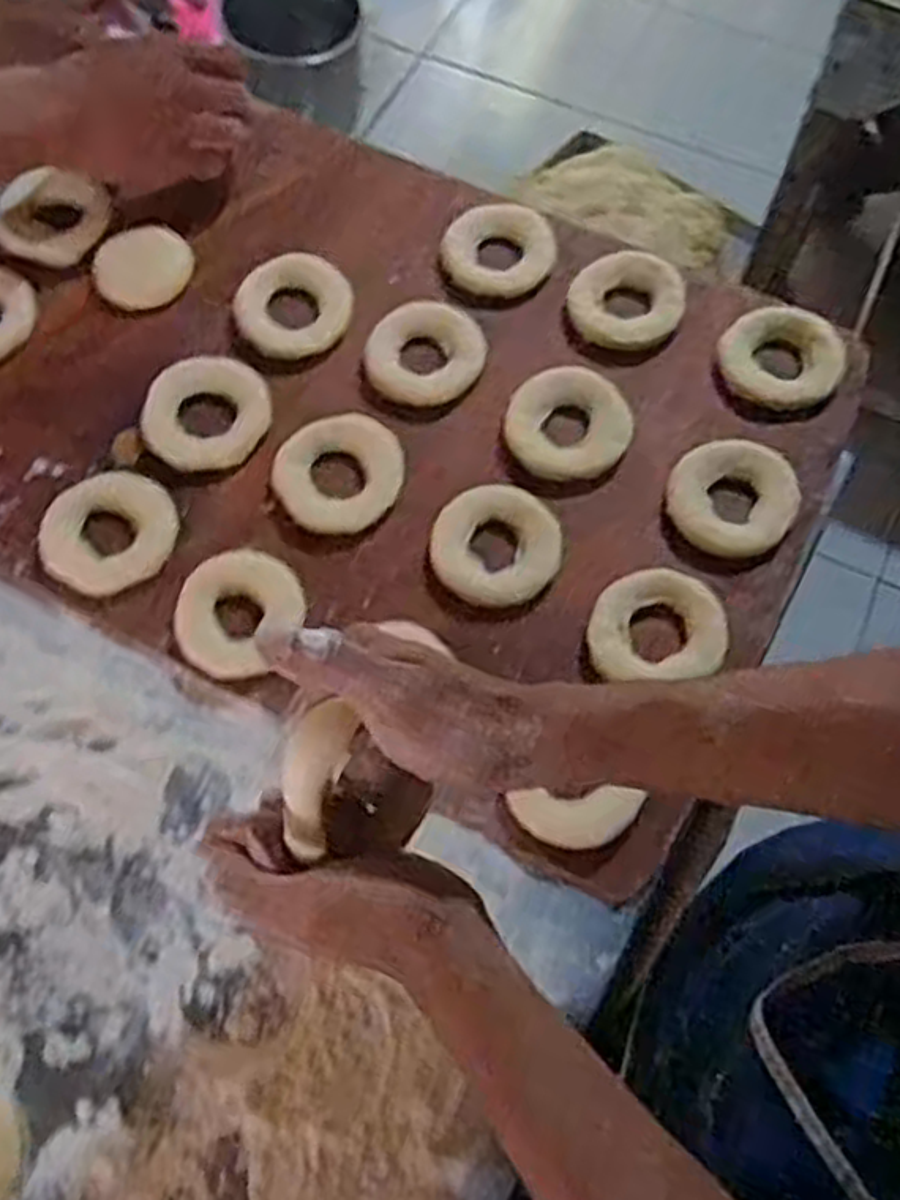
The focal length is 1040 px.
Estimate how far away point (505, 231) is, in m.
0.687
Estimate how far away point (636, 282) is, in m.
0.674
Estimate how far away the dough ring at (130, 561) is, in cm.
61.0
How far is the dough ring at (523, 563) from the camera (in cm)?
60.4
